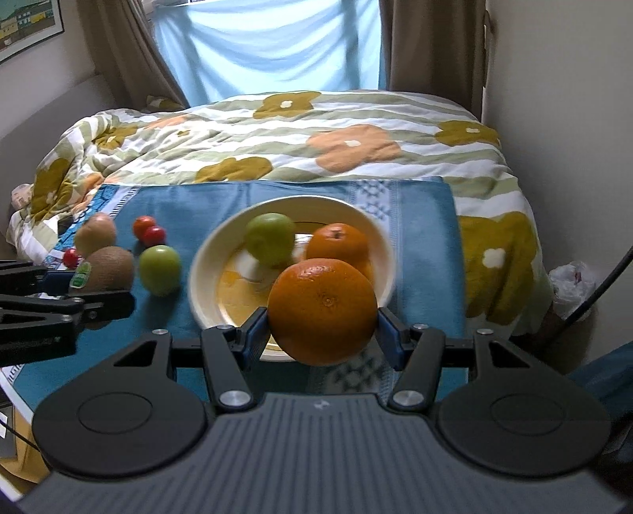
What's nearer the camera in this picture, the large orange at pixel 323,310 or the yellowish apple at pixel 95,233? the large orange
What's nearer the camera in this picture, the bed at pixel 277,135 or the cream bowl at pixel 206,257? the cream bowl
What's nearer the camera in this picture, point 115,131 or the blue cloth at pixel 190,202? the blue cloth at pixel 190,202
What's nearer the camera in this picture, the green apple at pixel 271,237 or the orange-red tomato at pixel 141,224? the green apple
